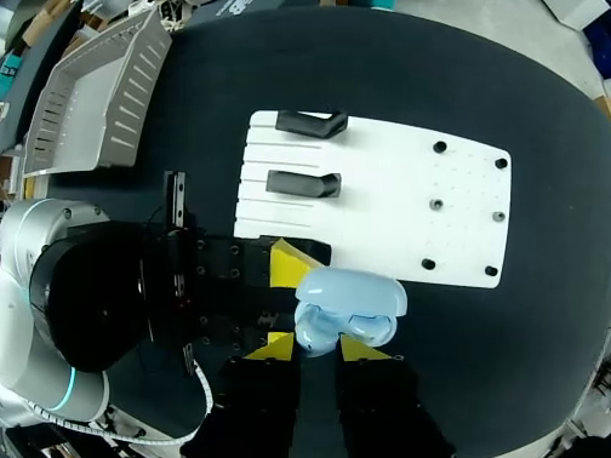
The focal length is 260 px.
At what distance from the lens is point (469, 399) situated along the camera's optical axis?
240 millimetres

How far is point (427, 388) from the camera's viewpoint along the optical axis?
24.8 centimetres

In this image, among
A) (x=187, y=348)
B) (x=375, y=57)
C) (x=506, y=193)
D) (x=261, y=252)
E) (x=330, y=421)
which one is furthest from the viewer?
(x=330, y=421)

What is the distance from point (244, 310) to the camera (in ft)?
0.433

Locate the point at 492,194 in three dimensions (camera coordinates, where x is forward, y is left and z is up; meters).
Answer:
(0.224, -0.204, 0.040)

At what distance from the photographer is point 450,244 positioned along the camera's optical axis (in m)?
0.233

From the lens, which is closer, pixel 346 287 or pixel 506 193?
pixel 346 287

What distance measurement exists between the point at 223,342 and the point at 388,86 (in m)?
0.286

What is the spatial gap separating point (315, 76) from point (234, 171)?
0.141 metres

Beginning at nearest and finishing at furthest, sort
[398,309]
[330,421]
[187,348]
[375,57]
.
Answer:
[398,309]
[187,348]
[375,57]
[330,421]

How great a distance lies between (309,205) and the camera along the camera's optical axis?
0.823ft

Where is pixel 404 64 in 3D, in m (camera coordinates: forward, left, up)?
(0.239, -0.112, 0.195)

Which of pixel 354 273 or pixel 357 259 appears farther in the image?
pixel 357 259

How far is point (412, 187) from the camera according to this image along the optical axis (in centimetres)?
23.6

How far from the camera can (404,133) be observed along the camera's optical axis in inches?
9.28

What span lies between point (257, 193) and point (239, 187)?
2.2 centimetres

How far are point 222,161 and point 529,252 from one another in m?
0.383

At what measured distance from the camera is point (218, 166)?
10.66 inches

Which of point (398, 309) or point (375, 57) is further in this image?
point (375, 57)

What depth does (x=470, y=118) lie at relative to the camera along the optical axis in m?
0.230

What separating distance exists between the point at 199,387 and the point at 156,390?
101 millimetres

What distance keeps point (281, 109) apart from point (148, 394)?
0.478 metres

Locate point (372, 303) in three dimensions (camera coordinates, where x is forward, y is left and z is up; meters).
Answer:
(0.098, -0.027, -0.030)
